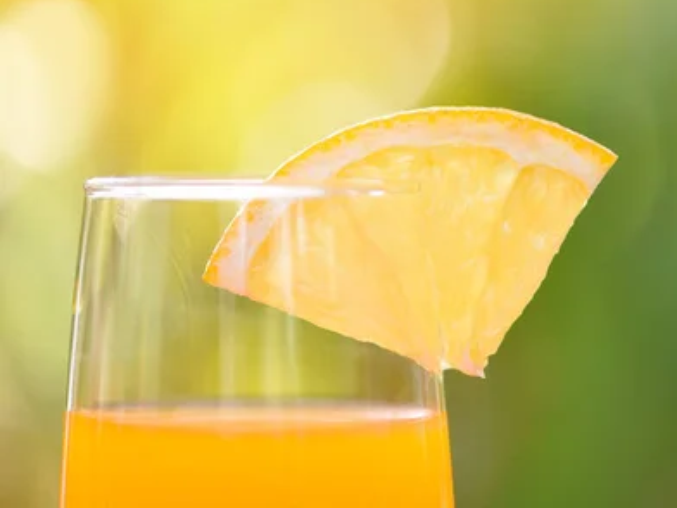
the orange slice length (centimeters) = 7.0
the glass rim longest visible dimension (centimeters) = 5.1
